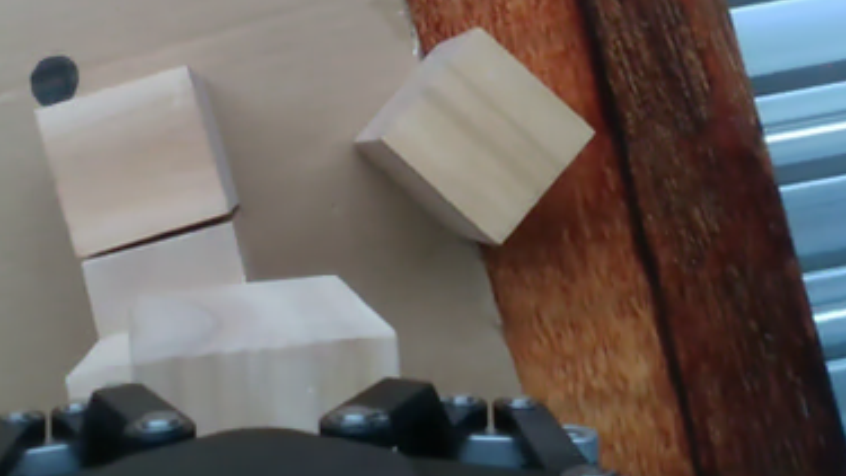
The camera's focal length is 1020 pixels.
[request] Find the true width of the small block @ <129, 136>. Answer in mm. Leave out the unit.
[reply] 62
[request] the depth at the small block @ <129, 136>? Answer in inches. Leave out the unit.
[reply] 15
